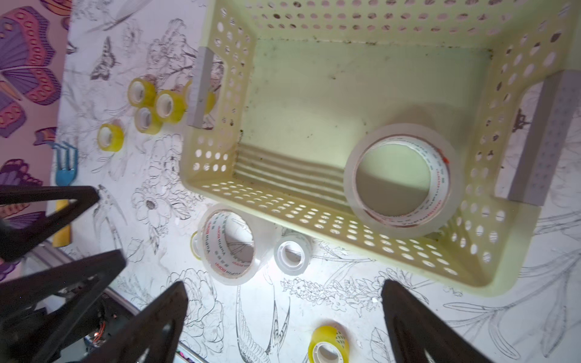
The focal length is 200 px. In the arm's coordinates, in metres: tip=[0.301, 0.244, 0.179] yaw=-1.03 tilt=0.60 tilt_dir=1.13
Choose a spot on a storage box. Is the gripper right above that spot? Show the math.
Storage box: pixel (314, 217)
Where the gripper would land: (321, 244)
Error right in the picture ≈ -0.014 m
Error up in the picture ≈ 0.015 m
Picture right, in the arm's axes = (cos(yaw), sin(yaw)) = (cos(-1.03), sin(-1.03)) = (0.515, -0.857)
Picture up, in the arm's axes = (-sin(yaw), cos(yaw)) = (0.857, 0.515)
Move = error right × picture right + error up × picture up = -0.014 × (0.515, -0.857) + 0.015 × (0.857, 0.515) = (0.006, 0.020) m
Goal = tip + move = (0.301, 0.244) + (0.006, 0.020) = (0.307, 0.264) m
Length of the move = √(0.006² + 0.020²) = 0.021 m
Lined up (within 0.02 m)? 0.021 ≥ 0.02, so no
